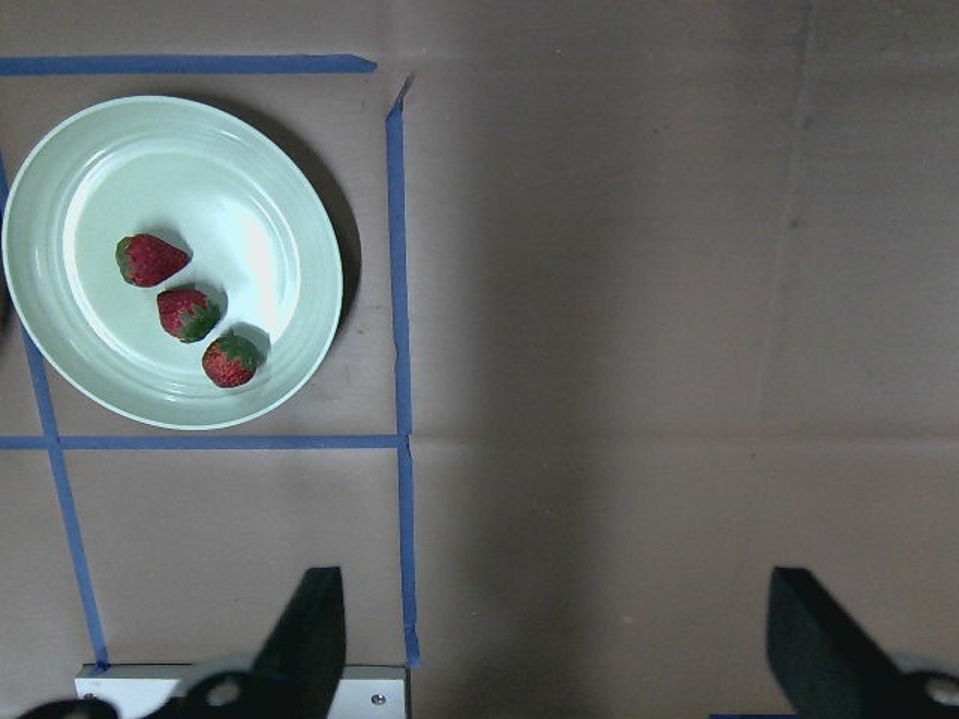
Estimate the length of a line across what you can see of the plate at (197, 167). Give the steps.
Actual size ≈ 19.5 cm
Opposite edges: (60, 374), (283, 151)
Size in pixels = √((283 − 60)² + (374 − 151)²) = 315 px
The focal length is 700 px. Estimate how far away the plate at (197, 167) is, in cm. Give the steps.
Depth = focal length × actual size / size in pixels = 700 × 19.5 / 315 = 43.3 cm
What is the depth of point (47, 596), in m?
0.512
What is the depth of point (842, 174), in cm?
42.2
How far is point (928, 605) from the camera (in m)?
0.525
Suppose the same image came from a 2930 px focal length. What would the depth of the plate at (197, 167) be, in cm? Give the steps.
Depth = focal length × actual size / size in pixels = 2930 × 19.5 / 315 = 181.4 cm
